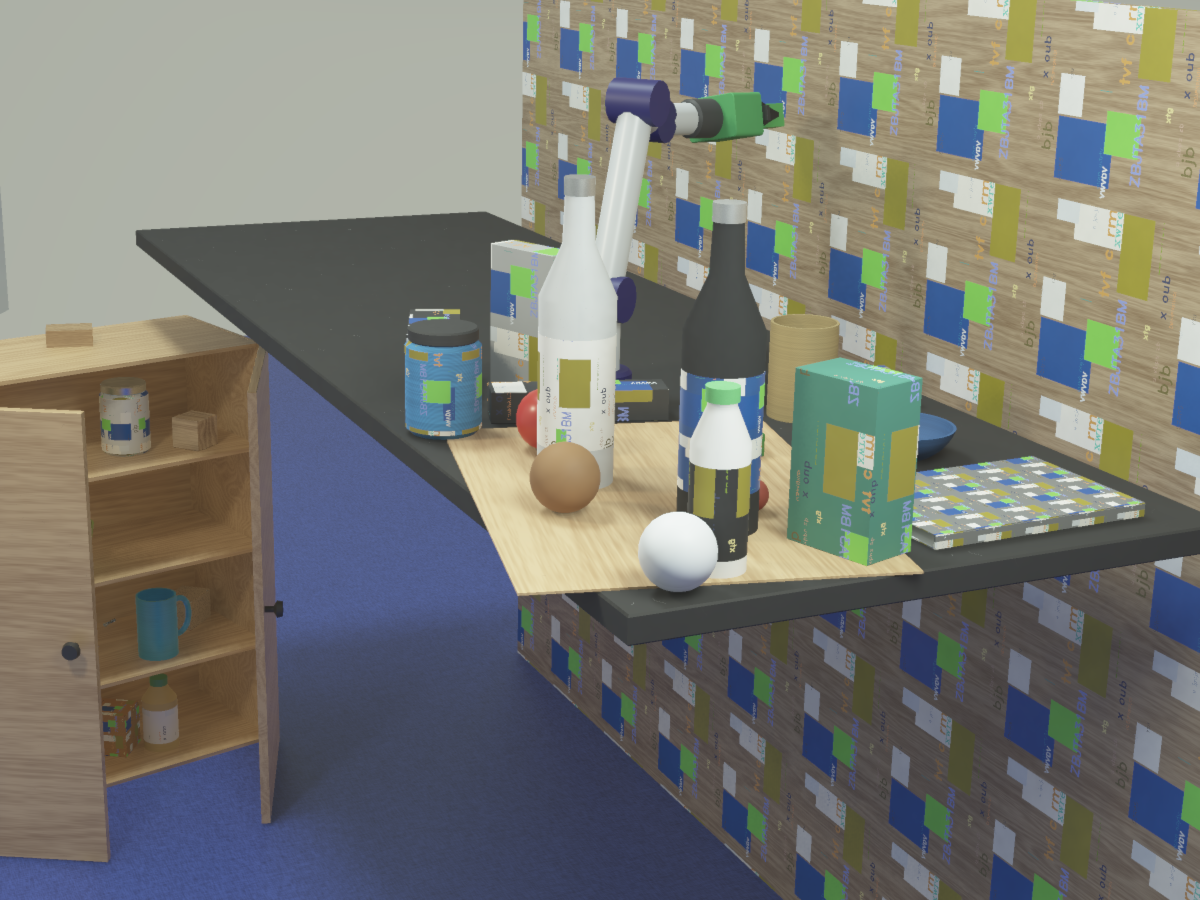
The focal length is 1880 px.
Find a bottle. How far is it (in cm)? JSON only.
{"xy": [722, 476], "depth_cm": 158.3}
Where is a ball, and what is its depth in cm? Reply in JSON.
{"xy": [677, 552], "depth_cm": 153.9}
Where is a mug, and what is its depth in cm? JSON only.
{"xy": [793, 351], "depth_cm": 207.5}
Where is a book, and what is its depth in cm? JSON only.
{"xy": [1010, 502], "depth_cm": 178.5}
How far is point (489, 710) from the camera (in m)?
3.464
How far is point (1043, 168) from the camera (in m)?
2.103
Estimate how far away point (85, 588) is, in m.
2.767
